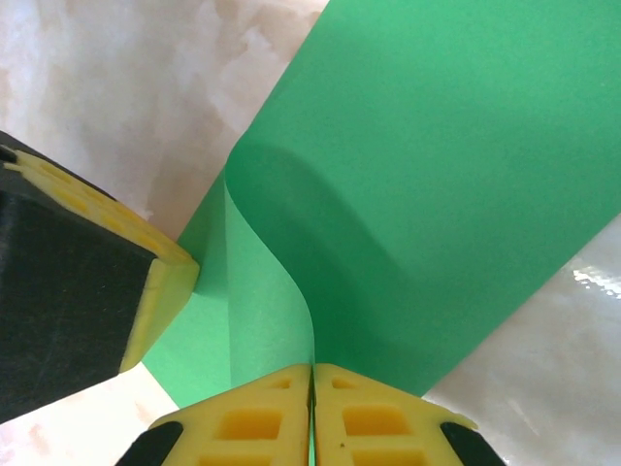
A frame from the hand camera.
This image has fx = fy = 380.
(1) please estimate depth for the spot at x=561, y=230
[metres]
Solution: 0.09 m
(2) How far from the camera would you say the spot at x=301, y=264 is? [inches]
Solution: 5 in
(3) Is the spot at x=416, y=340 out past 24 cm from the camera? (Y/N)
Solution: N
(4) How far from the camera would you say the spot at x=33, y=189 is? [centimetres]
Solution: 8 cm
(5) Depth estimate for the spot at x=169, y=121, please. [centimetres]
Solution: 14 cm
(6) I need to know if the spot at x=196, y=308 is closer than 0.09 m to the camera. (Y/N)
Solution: N
